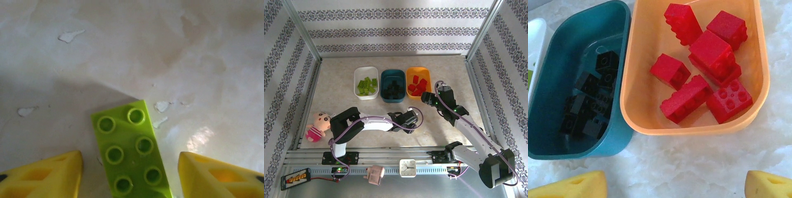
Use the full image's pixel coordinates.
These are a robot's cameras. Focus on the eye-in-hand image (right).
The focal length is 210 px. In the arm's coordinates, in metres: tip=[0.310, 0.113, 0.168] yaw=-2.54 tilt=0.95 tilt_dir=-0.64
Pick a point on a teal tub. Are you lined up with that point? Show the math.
Teal tub: at (563, 51)
Where the gripper would land if lowered straight down: (735, 190)
Offset right in the picture ≈ -0.265 m
Offset up in the picture ≈ 0.229 m
Picture right, in the arm's axes = (cos(yaw), sin(yaw)) = (cos(-2.54), sin(-2.54)) = (-0.824, -0.566)
Picture up, in the arm's axes = (-sin(yaw), cos(yaw)) = (0.566, -0.824)
Move = offset right · picture right + offset up · picture up = -0.265 · (-0.824, -0.566) + 0.229 · (0.566, -0.824) = (0.348, -0.039) m
Target = tip + move = (0.310, 0.113) + (0.348, -0.039) = (0.658, 0.074) m
Distance to move = √(0.348² + (-0.039)²) = 0.350 m
Lined up (within 0.02 m)? 0.350 ≥ 0.02, so no
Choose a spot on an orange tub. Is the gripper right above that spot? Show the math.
Orange tub: at (691, 129)
Where the gripper would land if lowered straight down: (735, 190)
Offset right in the picture ≈ -0.023 m
Offset up in the picture ≈ 0.052 m
Picture right, in the arm's axes = (cos(yaw), sin(yaw)) = (cos(-2.54), sin(-2.54)) = (-0.824, -0.566)
Picture up, in the arm's axes = (-sin(yaw), cos(yaw)) = (0.566, -0.824)
Move = offset right · picture right + offset up · picture up = -0.023 · (-0.824, -0.566) + 0.052 · (0.566, -0.824) = (0.048, -0.030) m
Target = tip + move = (0.310, 0.113) + (0.048, -0.030) = (0.358, 0.083) m
Distance to move = √(0.048² + (-0.030)²) = 0.057 m
Lined up (within 0.02 m)? 0.057 ≥ 0.02, so no
